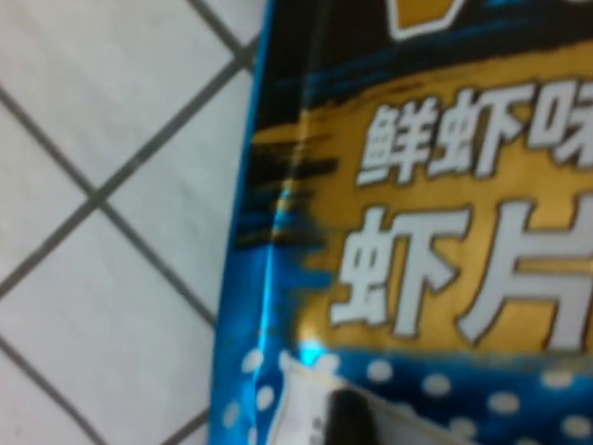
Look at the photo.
lens-to-pixel (27, 353) distance (cm)	19
distance camera to pixel (60, 417) (cm)	19
pixel (41, 427) observed depth (cm)	20
true distance pixel (89, 187) to pixel (2, 374) (cm)	6
range to pixel (54, 414) (cm)	19
depth to pixel (2, 374) (cm)	19
distance camera to pixel (108, 432) (cm)	19
camera-to-pixel (89, 187) distance (cm)	17
